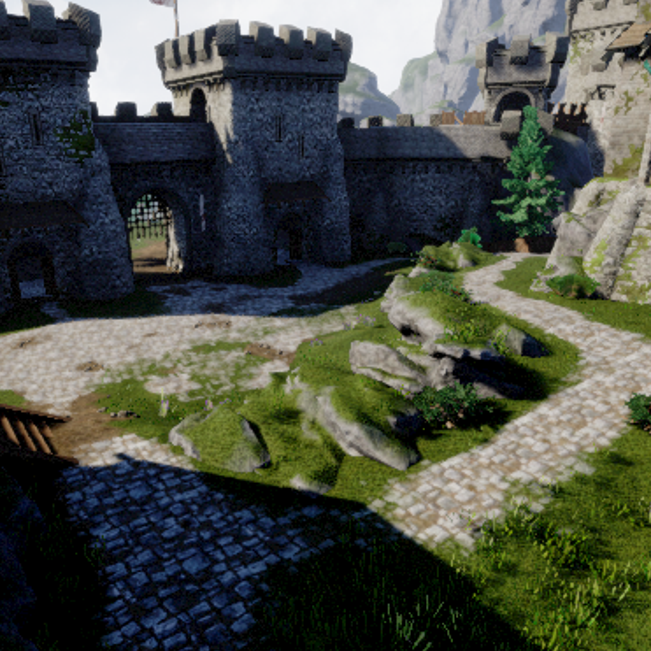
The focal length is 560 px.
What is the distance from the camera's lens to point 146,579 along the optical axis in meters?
9.83

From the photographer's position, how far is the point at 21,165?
31758 millimetres

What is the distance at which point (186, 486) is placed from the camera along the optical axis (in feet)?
41.2

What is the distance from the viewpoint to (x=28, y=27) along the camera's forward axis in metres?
29.9

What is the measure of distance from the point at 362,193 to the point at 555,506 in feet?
139

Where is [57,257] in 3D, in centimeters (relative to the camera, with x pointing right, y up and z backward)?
(-1714, 437, -3426)

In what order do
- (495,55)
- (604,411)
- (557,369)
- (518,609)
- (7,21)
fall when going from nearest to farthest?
(518,609)
(604,411)
(557,369)
(7,21)
(495,55)

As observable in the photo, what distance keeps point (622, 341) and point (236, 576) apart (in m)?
15.3

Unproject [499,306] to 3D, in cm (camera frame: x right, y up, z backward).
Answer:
(698, 79, -2380)

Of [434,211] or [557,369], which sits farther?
[434,211]

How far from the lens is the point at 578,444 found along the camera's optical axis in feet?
46.0

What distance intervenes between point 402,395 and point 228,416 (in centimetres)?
482

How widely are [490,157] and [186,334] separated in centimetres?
3159

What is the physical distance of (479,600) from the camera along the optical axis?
9.80 meters

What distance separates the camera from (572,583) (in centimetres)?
1003

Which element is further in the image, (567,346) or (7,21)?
(7,21)

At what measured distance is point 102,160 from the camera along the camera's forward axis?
3478 cm

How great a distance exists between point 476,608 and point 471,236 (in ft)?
112

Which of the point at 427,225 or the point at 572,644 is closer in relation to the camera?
the point at 572,644

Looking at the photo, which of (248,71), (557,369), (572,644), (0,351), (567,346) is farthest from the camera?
(248,71)

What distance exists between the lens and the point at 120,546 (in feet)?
34.8

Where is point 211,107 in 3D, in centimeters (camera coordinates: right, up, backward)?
(-869, 1632, -4167)

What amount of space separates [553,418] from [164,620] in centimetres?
1081
